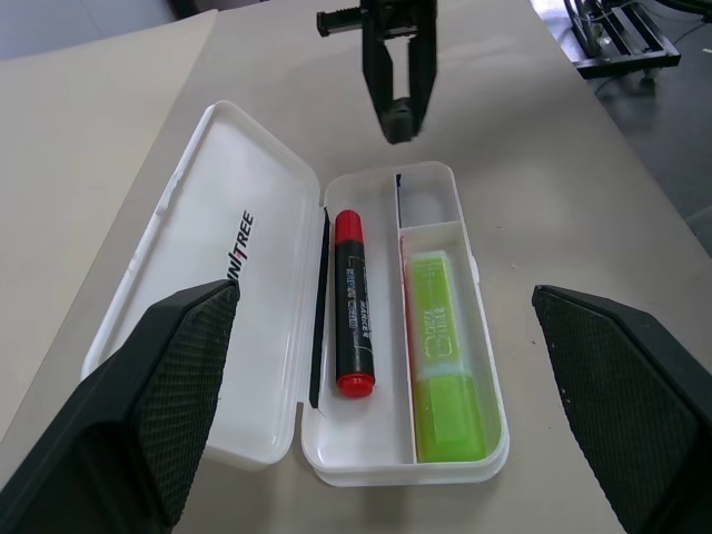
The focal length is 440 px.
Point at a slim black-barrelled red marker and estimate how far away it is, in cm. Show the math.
Pixel: (354, 304)
Edge pixels: (335, 304), (367, 303)
Size in pixels = sqrt((367 - 335)^2 + (304 - 303)^2) = 32 px
Real size ≈ 1.8 cm
Depth = focal length * real size / size in pixels = 440 * 1.8 / 32 = 24.8 cm
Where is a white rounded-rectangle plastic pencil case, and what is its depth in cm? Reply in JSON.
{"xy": [258, 234], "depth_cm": 25.0}
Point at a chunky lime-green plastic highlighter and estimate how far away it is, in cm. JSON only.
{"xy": [444, 354], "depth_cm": 21.4}
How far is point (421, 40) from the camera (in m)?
0.231
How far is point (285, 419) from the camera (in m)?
0.213
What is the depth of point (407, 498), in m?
0.183
